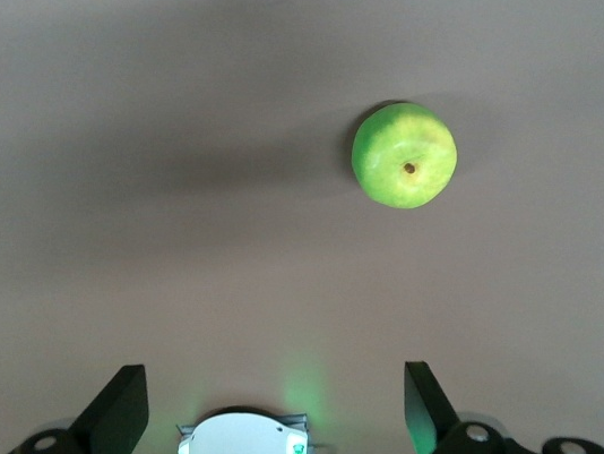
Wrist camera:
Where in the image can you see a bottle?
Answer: Not in view.
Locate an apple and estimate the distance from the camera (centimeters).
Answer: (404, 155), 31.9 cm
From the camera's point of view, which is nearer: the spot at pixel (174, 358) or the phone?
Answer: Not in frame.
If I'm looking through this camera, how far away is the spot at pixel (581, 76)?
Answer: Approximately 34.7 cm.
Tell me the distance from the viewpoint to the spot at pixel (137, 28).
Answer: Approximately 32.6 cm.
